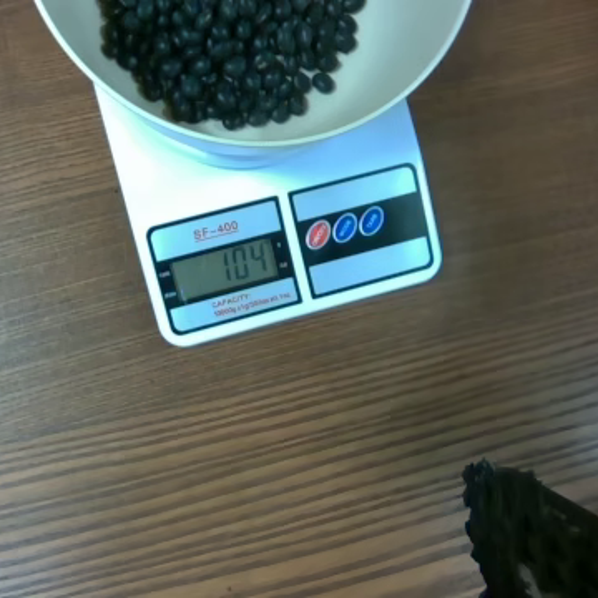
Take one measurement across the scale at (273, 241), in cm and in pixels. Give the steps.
Physical size ≈ 15.0 cm
Edge pixels: (132, 221), (419, 149)
Size in the image = sqrt((419 - 132)^2 + (221 - 149)^2) = 296 px
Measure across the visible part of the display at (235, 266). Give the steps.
Physical size ≈ 5.1 cm
Edge pixels: (175, 283), (272, 256)
Size in the image = sqrt((272 - 175)^2 + (283 - 256)^2) = 101 px
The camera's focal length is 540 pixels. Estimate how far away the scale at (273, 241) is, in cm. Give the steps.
Depth = focal length * physical size / size in the image = 540 * 15.0 / 296 = 27.4 cm
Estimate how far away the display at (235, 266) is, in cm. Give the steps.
Depth = focal length * physical size / size in the image = 540 * 5.1 / 101 = 27.3 cm
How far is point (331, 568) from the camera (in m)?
0.29
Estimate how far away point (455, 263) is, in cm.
30.0
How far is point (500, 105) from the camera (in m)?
0.30
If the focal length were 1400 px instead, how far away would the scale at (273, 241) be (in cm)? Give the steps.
Depth = focal length * physical size / size in the image = 1400 * 15.0 / 296 = 70.9 cm
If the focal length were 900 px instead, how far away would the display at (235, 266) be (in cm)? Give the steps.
Depth = focal length * physical size / size in the image = 900 * 5.1 / 101 = 45.4 cm
